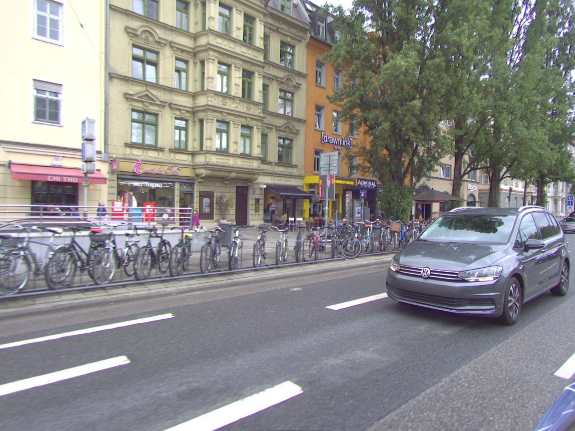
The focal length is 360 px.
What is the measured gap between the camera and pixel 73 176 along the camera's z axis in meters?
15.8

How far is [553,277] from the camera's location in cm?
596

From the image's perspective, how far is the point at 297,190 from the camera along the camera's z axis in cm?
2491

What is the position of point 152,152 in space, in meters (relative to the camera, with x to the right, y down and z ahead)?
(-7.40, -3.32, 19.56)

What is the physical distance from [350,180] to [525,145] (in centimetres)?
1219

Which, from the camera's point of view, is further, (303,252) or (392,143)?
(392,143)

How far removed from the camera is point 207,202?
860 inches

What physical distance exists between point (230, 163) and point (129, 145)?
5.53 metres

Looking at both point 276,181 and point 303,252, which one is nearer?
point 303,252

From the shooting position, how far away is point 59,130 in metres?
16.8

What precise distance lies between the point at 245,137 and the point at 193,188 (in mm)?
4438

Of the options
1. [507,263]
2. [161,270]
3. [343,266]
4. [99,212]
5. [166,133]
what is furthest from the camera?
[166,133]

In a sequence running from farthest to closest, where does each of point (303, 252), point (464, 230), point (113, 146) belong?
point (113, 146), point (303, 252), point (464, 230)

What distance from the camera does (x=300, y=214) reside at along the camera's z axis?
87.4 ft

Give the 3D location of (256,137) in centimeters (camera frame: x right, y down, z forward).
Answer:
(-196, -477, 2251)

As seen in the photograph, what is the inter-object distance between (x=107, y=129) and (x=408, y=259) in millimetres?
17485

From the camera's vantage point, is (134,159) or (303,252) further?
(134,159)

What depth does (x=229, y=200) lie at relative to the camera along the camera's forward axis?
2206 cm

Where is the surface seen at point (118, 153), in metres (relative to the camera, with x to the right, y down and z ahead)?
(-8.73, -3.10, 18.53)

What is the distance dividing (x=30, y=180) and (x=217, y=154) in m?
9.04

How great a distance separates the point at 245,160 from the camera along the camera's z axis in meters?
22.0

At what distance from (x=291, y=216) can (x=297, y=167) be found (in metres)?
4.42

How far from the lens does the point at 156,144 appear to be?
65.4 feet
